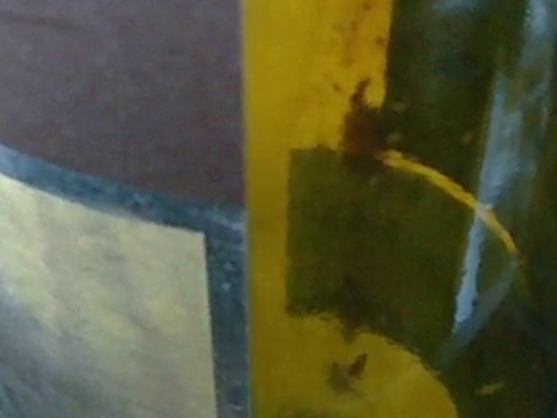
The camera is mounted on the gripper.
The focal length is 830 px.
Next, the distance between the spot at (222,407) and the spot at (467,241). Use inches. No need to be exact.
approx. 1in
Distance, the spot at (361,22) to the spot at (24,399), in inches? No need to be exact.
approx. 2in
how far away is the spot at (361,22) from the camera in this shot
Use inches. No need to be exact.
approx. 2in
